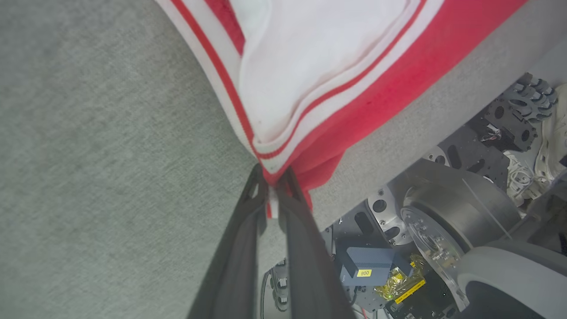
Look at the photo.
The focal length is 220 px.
- depth to the spot at pixel (192, 149): 0.104 metres
- the spot at pixel (146, 270) distance from viewpoint: 0.126 metres
- d(the spot at pixel (162, 125), the spot at pixel (185, 103)): 0.015 metres
